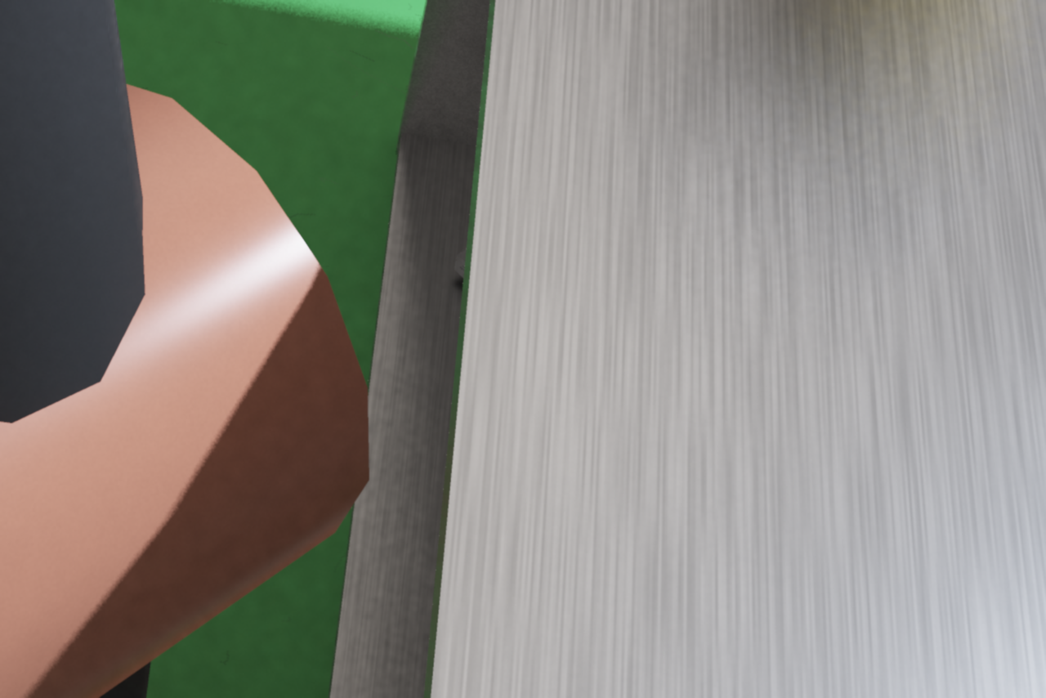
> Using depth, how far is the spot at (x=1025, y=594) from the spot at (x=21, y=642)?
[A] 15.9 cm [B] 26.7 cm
[A]
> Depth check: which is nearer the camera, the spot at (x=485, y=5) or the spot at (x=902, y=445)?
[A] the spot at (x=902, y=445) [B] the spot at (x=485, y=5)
[A]
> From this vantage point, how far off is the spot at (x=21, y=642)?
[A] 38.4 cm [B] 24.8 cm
[A]
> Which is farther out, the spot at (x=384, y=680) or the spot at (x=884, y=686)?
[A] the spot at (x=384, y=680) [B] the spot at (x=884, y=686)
[A]
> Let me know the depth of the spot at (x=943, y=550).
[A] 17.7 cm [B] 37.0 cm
[B]
